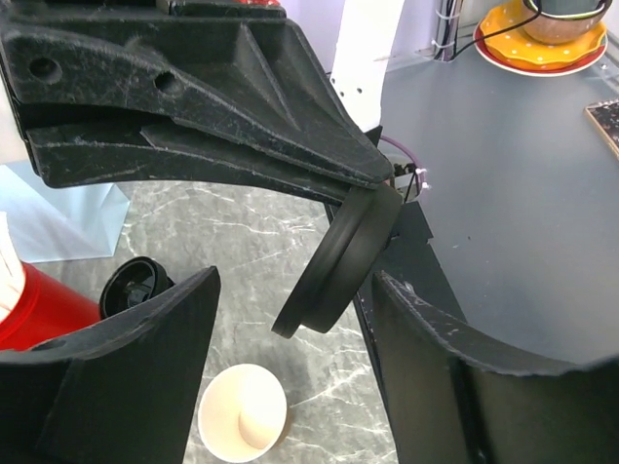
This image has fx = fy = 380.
Q1. quick check: the point at column 284, row 345 or the point at column 74, row 102 closer to cam?
A1. point at column 74, row 102

Q2. Q: distance between the point at column 284, row 345 and the point at column 414, row 406 (cm)? Roughly is fine. Just the number.
A2. 41

Q3. Tell me how far into the scene the point at column 414, row 406 sits, measured from the camera. [cm] Roughly is fine. Just the number.
A3. 9

